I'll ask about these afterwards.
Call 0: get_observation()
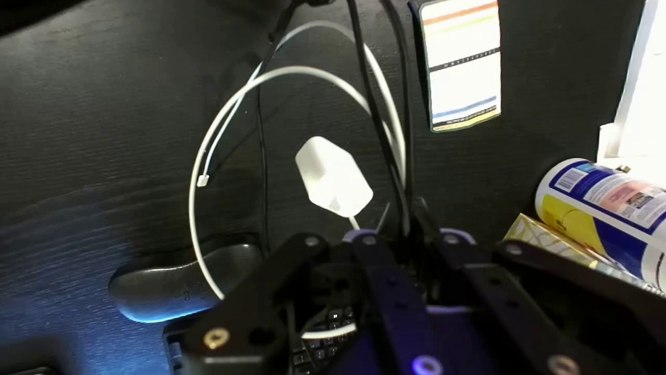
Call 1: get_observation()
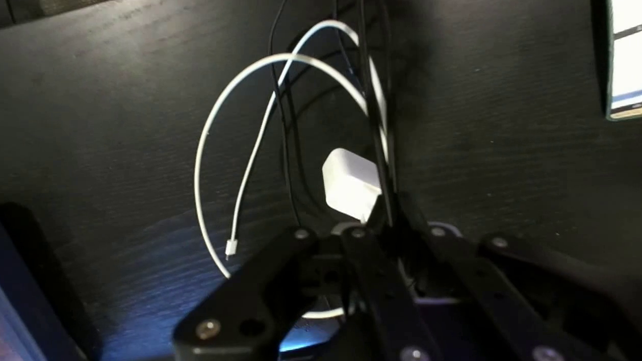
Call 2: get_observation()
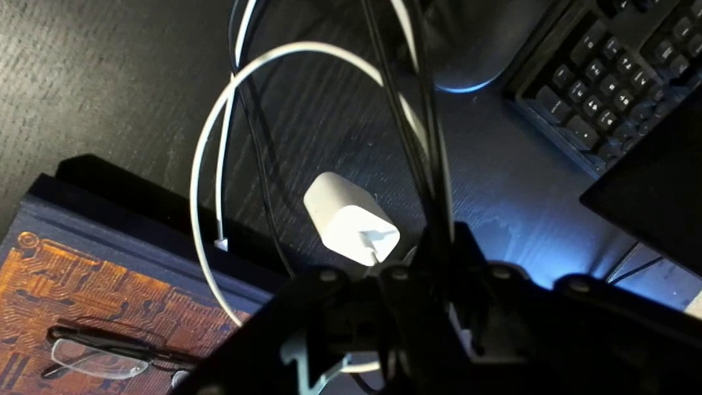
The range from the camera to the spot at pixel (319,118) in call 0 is 437 mm.
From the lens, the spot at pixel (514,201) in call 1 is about 374 mm away.
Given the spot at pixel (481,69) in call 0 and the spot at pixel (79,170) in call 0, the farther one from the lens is the spot at pixel (481,69) in call 0.
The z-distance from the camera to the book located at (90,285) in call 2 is 275 mm.
